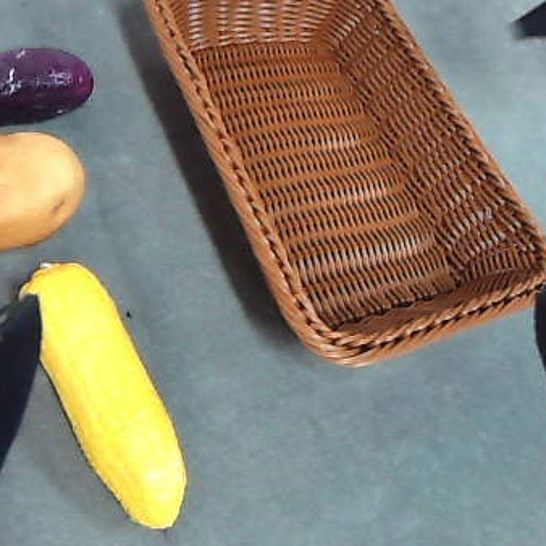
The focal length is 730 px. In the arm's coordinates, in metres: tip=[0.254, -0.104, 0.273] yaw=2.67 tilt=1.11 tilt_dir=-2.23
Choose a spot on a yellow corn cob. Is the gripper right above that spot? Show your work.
Yellow corn cob: at (115, 411)
Going straight down, the gripper lands: below the image
Offset right in the image ≈ -0.006 m
Offset up in the image ≈ 0.070 m
Image right, in the arm's axes = (cos(yaw), sin(yaw)) = (cos(2.67), sin(2.67)) = (-0.891, 0.454)
Image up, in the arm's axes = (-sin(yaw), cos(yaw)) = (-0.454, -0.891)
Move = offset right × image right + offset up × image up = -0.006 × (-0.891, 0.454) + 0.070 × (-0.454, -0.891) = (-0.026, -0.065) m
New position = tip + move = (0.254, -0.104) + (-0.026, -0.065) = (0.228, -0.169) m
Length of the move = √((-0.026)² + (-0.065)²) = 0.070 m
Lined up (within 0.02 m)? 0.070 ≥ 0.02, so no
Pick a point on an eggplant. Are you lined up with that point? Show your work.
Eggplant: at (18, 84)
Going straight down, the gripper lands: below the image
Offset right in the image ≈ -0.090 m
Offset up in the image ≈ 0.251 m
Image right, in the arm's axes = (cos(yaw), sin(yaw)) = (cos(2.67), sin(2.67)) = (-0.891, 0.454)
Image up, in the arm's axes = (-sin(yaw), cos(yaw)) = (-0.454, -0.891)
Move = offset right × image right + offset up × image up = -0.090 × (-0.891, 0.454) + 0.251 × (-0.454, -0.891) = (-0.034, -0.265) m
New position = tip + move = (0.254, -0.104) + (-0.034, -0.265) = (0.220, -0.369) m
Length of the move = √((-0.034)² + (-0.265)²) = 0.267 m
Lined up (within 0.02 m)? 0.267 ≥ 0.02, so no
